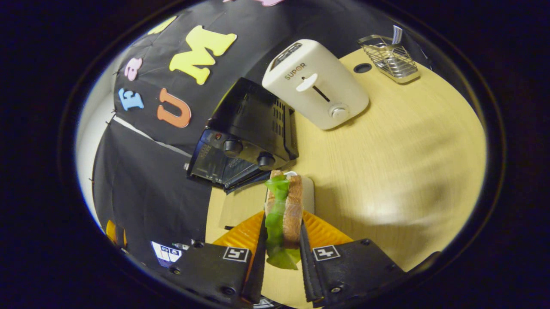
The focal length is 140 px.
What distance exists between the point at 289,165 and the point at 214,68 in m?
0.62

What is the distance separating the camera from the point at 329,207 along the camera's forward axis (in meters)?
0.17

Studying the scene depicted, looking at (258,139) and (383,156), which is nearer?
(383,156)

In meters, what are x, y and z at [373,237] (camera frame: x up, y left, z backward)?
(-0.103, -0.110, -0.101)

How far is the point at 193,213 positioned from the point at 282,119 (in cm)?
128.9

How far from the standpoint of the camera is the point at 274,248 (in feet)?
0.29

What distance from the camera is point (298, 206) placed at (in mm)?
109

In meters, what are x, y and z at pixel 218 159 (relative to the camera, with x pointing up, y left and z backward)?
(-0.005, 0.215, -0.471)

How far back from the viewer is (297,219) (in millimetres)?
102

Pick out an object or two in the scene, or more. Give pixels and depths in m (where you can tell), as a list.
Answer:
- pale wooden table (407, 163)
- white two-slot toaster (315, 83)
- sandwich (284, 215): 0.105 m
- wire rack basket (389, 58)
- small white plate (309, 191): 0.190 m
- glass door (214, 165)

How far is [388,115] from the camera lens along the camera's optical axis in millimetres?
145

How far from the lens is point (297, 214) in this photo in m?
0.10

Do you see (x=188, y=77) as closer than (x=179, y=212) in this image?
Yes

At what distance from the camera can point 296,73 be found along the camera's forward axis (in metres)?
0.14

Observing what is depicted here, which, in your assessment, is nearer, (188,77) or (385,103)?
(385,103)

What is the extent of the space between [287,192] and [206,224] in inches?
53.74

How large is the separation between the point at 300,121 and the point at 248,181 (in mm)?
218

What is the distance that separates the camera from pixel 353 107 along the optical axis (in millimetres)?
177
